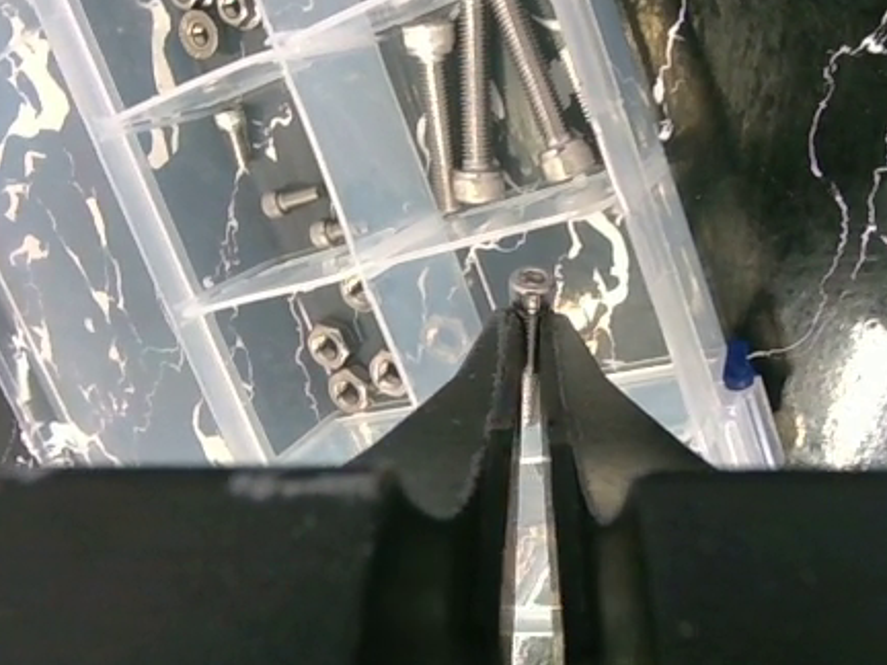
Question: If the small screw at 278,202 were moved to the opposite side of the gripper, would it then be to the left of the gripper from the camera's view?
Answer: no

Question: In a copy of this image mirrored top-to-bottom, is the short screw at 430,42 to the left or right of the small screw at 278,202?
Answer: right

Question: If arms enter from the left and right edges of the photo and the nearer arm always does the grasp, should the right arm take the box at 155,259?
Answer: no

